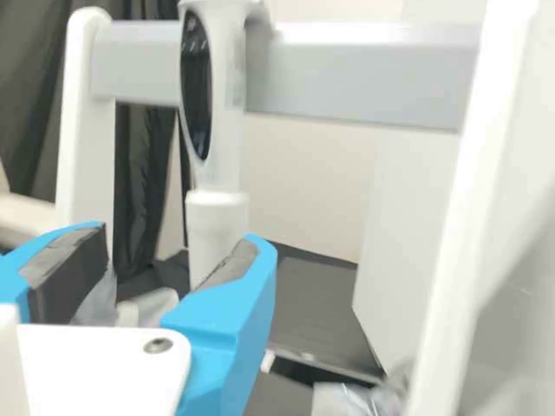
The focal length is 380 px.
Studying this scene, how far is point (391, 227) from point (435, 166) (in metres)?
0.105

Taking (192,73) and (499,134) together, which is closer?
(499,134)

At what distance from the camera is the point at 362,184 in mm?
1027

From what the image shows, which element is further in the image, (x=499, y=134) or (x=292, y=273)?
(x=292, y=273)

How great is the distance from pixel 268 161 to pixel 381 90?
95.0cm

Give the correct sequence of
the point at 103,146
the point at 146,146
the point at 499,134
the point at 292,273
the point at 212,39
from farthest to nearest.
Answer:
the point at 146,146
the point at 292,273
the point at 103,146
the point at 212,39
the point at 499,134

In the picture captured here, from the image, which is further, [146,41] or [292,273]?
[292,273]

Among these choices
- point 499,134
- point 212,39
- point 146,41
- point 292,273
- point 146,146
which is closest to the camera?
point 499,134

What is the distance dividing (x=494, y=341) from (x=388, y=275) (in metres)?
0.157

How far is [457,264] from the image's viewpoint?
18.1 centimetres

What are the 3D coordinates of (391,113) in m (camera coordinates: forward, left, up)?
(0.196, -0.057, 0.049)

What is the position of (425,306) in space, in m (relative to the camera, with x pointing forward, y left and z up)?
(0.339, -0.128, -0.088)

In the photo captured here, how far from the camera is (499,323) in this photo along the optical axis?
0.265 meters

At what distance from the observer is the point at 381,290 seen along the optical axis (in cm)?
43.7

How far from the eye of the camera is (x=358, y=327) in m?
0.568

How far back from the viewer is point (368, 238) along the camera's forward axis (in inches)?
19.13

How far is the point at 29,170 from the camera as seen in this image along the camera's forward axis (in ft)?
3.176

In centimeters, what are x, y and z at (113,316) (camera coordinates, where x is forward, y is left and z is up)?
(32.5, 14.3, -9.3)

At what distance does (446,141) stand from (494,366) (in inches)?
6.87

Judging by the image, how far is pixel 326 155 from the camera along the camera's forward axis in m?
1.052

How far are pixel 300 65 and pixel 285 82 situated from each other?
1.2 centimetres

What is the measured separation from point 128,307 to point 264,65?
25.5 cm

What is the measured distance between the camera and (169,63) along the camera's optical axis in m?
0.247
